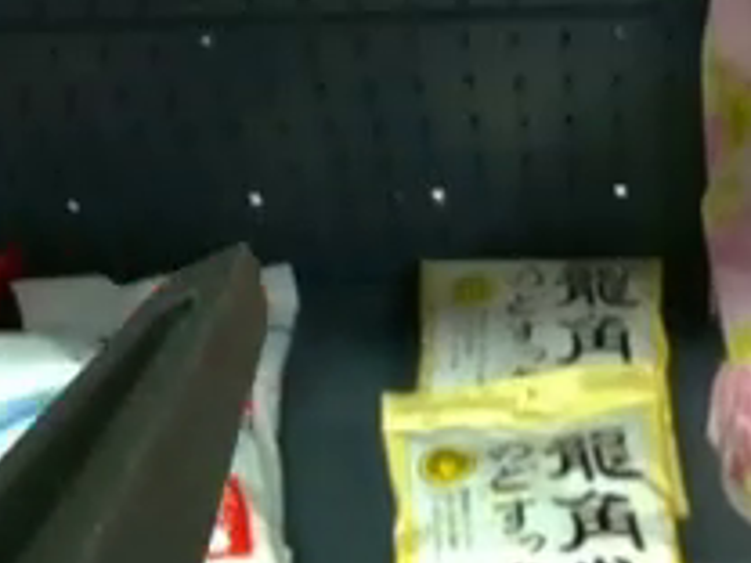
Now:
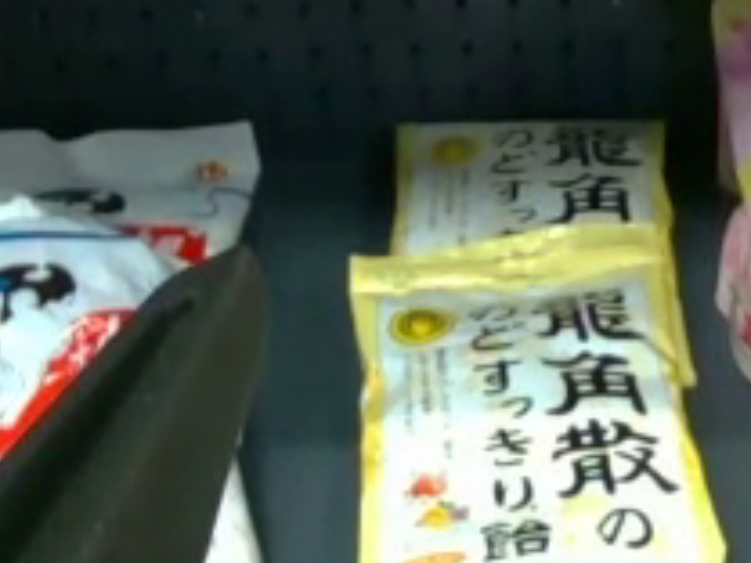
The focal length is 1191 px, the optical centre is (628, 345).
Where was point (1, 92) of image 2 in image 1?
[67, 235]
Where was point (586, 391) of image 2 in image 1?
[592, 529]
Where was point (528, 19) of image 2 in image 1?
[540, 175]
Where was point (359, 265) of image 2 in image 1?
[390, 403]
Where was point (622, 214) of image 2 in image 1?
[624, 353]
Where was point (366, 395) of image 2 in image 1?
[399, 528]
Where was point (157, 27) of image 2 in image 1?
[208, 182]
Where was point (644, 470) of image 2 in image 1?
out of view
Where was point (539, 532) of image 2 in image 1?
out of view
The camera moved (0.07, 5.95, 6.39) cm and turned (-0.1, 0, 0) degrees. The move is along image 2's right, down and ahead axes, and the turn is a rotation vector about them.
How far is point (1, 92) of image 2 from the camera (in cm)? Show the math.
In image 1: (67, 235)
Lens distortion: small
With the camera's turn undone = (67, 235) rotated by (0.1, 0, 0) degrees = (67, 233)
Disparity in y = 233 - 92 = 141 px
Pixels from centre = 233 - 345 = -112 px
Depth = (focal length × move down - pixels from centre × move ahead) / disparity = (1191 × 5.95 - (-112) × 6.39) / 141 = (7086.45 - (-715.68)) / 141 = 7802.13 / 141 = 55.3 cm
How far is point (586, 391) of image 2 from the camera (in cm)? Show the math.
In image 1: (592, 529)
Lens distortion: small
With the camera's turn undone = (592, 529) rotated by (0.1, 0, 0) degrees = (592, 527)
Disparity in y = 527 - 391 = 136 px
Pixels from centre = 527 - 345 = 182 px
Depth = (focal length × move down - pixels from centre × move ahead) / disparity = (1191 × 5.95 - 182 × 6.39) / 136 = (7086.45 - 1162.98) / 136 = 5923.47 / 136 = 43.6 cm
